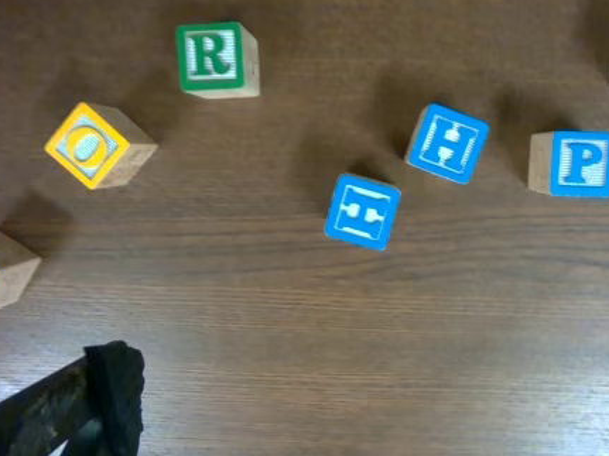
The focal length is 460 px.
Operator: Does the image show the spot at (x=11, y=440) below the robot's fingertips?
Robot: Yes
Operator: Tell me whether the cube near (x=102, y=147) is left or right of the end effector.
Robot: Left
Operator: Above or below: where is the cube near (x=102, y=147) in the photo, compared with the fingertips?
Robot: Above
